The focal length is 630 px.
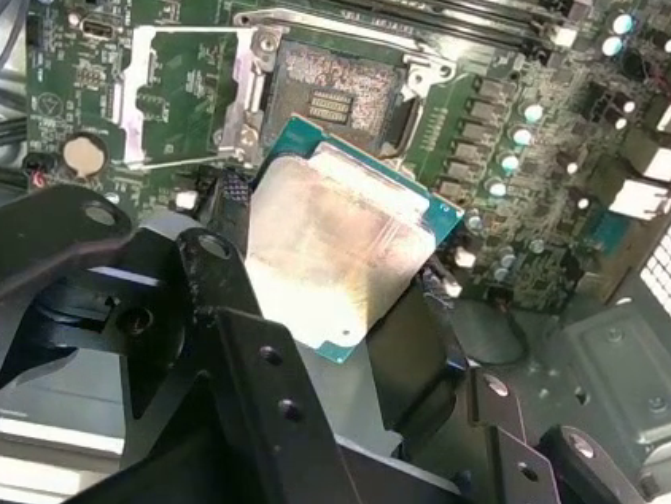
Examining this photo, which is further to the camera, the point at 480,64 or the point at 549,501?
the point at 480,64

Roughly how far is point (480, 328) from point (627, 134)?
119mm

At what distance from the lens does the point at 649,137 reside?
30.4cm

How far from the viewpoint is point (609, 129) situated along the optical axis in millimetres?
317

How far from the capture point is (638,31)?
0.293m

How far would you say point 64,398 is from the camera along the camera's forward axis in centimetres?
22.1

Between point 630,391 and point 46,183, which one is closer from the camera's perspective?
point 630,391

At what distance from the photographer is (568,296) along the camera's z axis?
0.363 m

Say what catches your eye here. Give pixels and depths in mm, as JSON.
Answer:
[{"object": "cover", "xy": [180, 93], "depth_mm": 298}, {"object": "cpu", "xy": [341, 253], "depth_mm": 143}]

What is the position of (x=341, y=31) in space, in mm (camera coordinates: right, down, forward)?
(2, -97, 286)

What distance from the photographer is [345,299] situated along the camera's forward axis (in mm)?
149

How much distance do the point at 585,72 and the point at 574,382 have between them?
0.468 feet

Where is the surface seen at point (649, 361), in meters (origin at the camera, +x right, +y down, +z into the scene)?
(0.136, 0.048, 0.282)

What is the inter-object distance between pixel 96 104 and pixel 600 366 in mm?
266

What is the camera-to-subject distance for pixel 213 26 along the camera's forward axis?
28.3cm

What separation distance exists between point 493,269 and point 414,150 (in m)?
0.085

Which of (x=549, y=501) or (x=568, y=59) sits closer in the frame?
(x=549, y=501)

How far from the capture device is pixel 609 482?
0.107 meters
